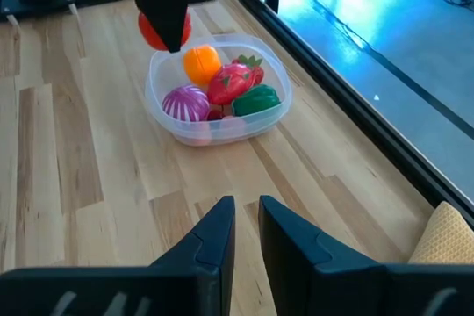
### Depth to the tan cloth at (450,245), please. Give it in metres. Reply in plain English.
The distance from the camera to the tan cloth at (450,245) is 0.248 m.

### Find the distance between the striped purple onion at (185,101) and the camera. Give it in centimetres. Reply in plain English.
The striped purple onion at (185,101) is at a depth of 34.3 cm.

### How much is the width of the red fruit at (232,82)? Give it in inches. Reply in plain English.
The span of the red fruit at (232,82) from edge to edge is 1.6 in.

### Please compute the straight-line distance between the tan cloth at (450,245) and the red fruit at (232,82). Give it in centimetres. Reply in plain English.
The vector from the tan cloth at (450,245) to the red fruit at (232,82) has a length of 27.4 cm.

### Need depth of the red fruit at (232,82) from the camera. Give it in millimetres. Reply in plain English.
Looking through the camera, the red fruit at (232,82) is about 350 mm away.

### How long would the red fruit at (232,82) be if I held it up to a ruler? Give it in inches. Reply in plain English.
Measured along its longest side, the red fruit at (232,82) is about 2.5 in.

